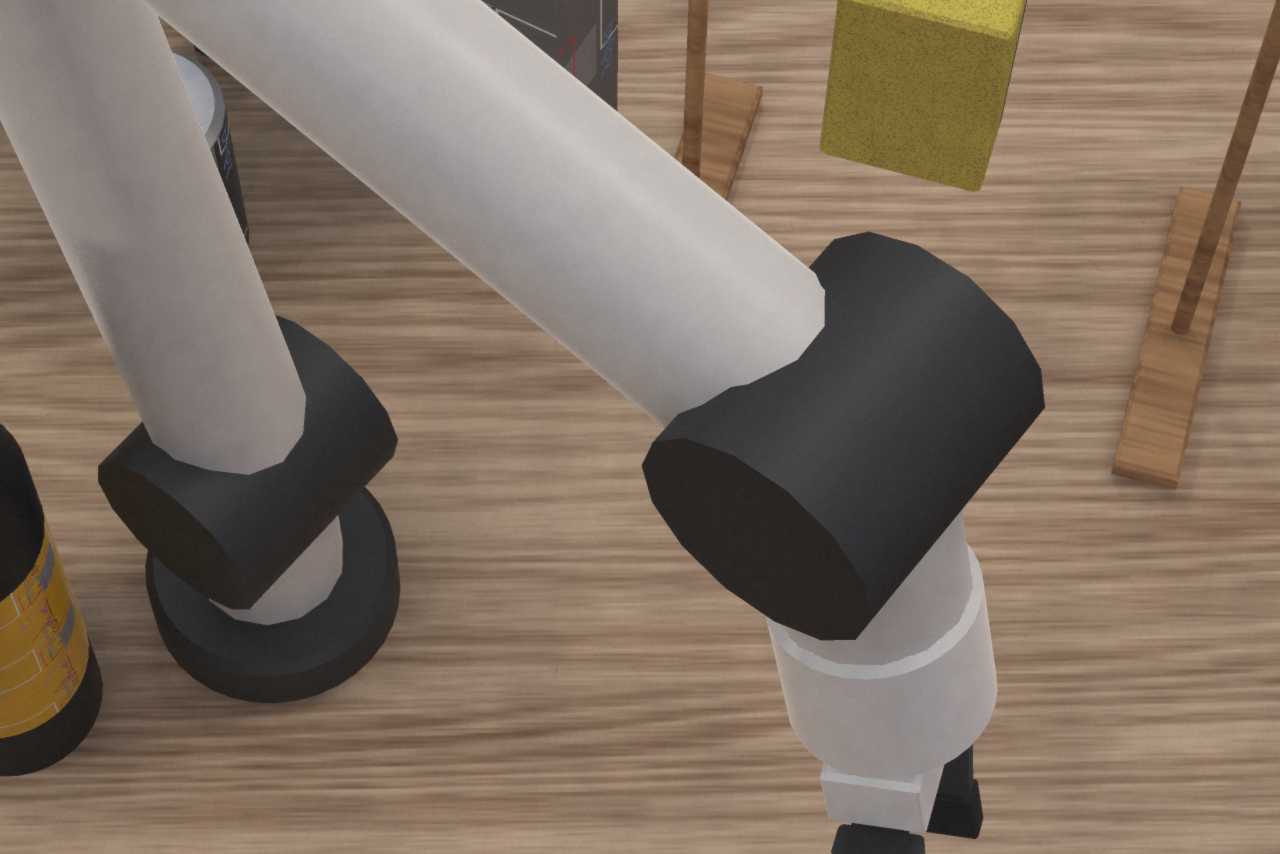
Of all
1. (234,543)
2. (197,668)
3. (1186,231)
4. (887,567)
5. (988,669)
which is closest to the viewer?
(887,567)

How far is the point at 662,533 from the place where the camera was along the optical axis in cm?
129.0

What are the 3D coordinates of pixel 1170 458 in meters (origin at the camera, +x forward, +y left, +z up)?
(1.298, -0.240, -0.014)

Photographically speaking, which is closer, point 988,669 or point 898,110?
point 988,669

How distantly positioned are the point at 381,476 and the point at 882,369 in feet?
1.71

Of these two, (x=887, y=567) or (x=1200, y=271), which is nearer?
(x=887, y=567)

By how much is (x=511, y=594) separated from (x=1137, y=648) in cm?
27.8

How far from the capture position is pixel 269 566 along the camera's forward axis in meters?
1.14

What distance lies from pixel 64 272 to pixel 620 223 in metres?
0.60

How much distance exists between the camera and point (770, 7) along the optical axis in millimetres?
1440

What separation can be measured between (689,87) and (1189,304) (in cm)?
25.0

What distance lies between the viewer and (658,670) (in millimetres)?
1256

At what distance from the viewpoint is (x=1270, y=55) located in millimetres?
1148

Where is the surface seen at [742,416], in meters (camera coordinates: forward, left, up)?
(0.812, -0.029, 0.003)

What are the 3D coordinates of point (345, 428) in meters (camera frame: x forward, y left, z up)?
(1.146, 0.118, -0.001)

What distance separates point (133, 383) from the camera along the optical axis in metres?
1.09

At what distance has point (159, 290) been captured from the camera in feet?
3.39

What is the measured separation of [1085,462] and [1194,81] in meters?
0.23

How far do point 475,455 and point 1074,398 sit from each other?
0.913 feet

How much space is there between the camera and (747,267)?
2.713 feet

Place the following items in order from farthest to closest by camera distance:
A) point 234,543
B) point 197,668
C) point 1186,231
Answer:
point 1186,231 → point 197,668 → point 234,543

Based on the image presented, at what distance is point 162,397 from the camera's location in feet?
3.56
